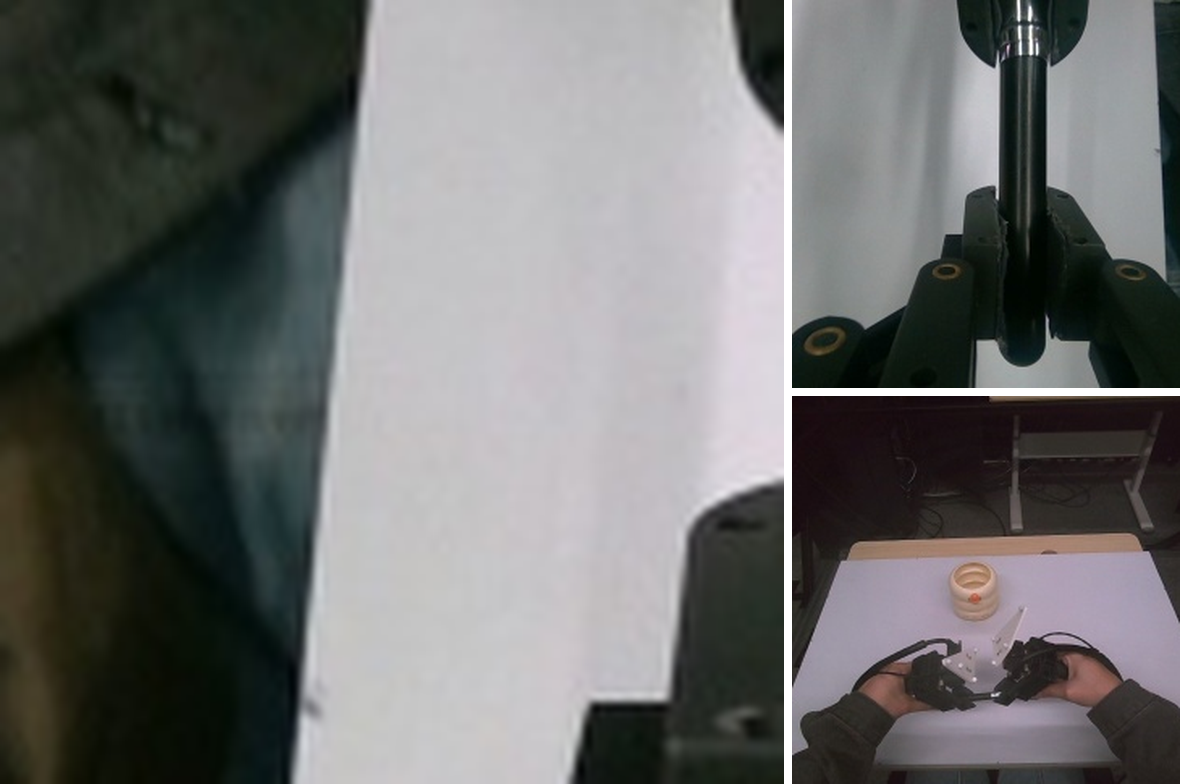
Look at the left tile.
As far as I can tell, pixel (33, 653) is 0.296 m from the camera.
Looking through the camera, pixel (406, 41) is about 0.227 m away.
The distance from the camera to pixel (78, 25) is 0.334 m.
